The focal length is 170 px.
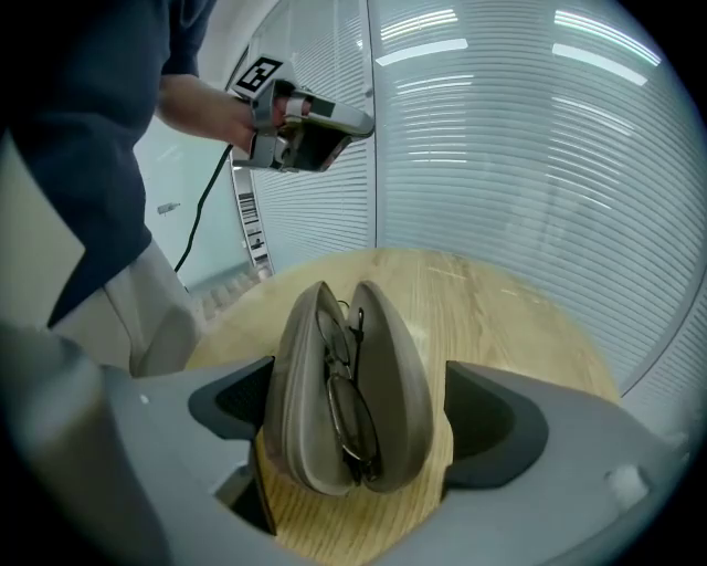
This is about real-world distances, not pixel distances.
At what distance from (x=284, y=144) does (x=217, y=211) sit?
2173 millimetres

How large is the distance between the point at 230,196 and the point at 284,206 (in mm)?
1423

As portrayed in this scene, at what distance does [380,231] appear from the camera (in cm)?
55.8

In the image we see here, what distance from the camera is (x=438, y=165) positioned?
35.5 centimetres

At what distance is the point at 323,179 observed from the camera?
632 millimetres

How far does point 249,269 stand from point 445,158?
2462mm

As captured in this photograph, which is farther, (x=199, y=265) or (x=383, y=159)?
(x=199, y=265)

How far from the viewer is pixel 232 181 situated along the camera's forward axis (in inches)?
61.80

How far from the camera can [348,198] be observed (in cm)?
58.8

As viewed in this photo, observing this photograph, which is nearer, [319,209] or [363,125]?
[363,125]

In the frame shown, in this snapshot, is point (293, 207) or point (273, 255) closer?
point (293, 207)

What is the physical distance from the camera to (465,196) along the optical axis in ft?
1.133

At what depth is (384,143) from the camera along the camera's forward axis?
413 millimetres

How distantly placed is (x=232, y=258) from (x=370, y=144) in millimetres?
2180

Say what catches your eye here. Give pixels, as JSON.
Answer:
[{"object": "partly open case", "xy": [388, 370]}, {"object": "table", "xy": [497, 320]}]

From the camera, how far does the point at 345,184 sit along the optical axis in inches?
22.41

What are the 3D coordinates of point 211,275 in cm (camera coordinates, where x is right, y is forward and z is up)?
(-179.0, 170.7, 6.8)

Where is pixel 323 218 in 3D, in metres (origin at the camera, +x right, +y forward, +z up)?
(-0.146, 0.728, 0.287)
